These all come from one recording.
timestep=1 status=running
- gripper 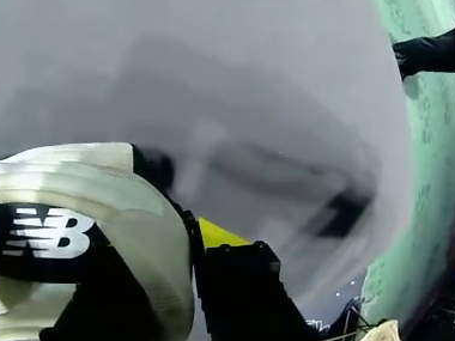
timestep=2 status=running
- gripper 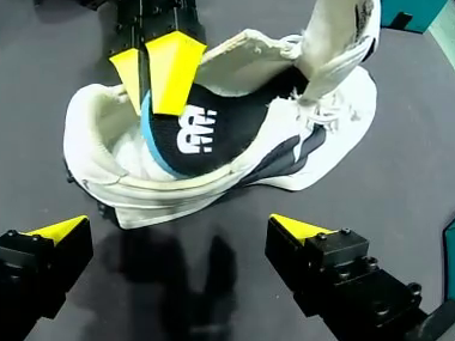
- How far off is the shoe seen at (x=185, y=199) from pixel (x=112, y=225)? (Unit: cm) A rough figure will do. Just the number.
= 9
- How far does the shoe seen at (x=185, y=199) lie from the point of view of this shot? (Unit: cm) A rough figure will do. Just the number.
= 15
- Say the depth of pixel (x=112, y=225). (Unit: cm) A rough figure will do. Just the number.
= 19
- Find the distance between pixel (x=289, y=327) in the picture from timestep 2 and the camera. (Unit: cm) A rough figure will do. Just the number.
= 20
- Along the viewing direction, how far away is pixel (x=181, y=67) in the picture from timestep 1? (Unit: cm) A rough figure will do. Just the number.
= 31
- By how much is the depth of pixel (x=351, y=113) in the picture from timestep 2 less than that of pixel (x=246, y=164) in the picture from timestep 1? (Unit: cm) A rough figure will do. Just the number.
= 15
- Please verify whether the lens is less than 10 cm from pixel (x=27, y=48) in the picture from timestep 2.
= No
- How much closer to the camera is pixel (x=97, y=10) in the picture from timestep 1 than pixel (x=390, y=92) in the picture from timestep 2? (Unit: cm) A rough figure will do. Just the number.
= 5
